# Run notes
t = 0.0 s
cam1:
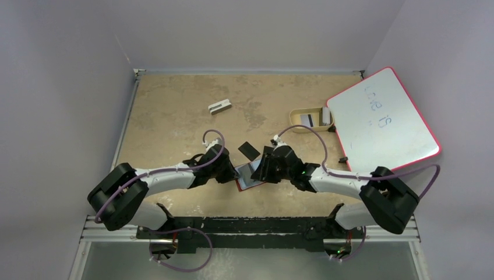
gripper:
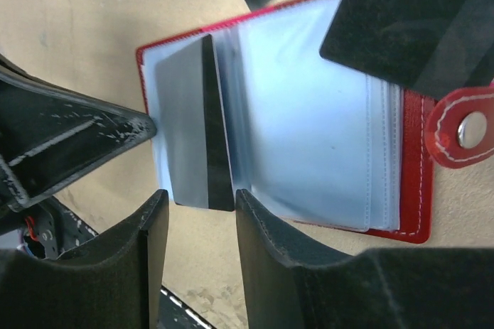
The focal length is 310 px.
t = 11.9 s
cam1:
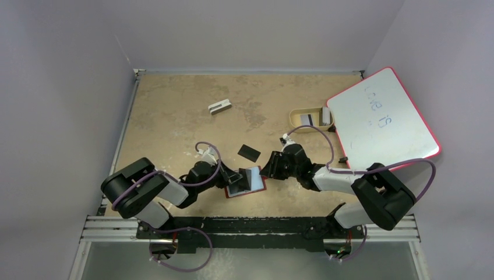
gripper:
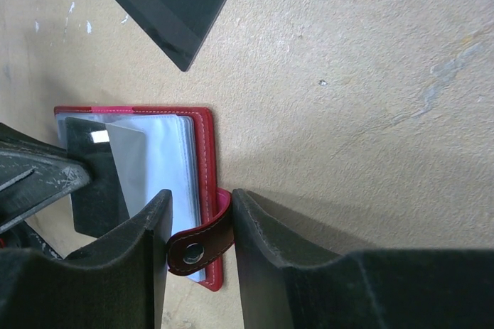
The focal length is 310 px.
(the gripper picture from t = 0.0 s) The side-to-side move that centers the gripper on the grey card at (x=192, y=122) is 0.5 cm to the left.
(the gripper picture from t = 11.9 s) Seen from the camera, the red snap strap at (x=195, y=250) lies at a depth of 12.8 cm.
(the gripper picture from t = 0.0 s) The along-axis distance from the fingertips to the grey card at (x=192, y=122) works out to 4.1 cm.
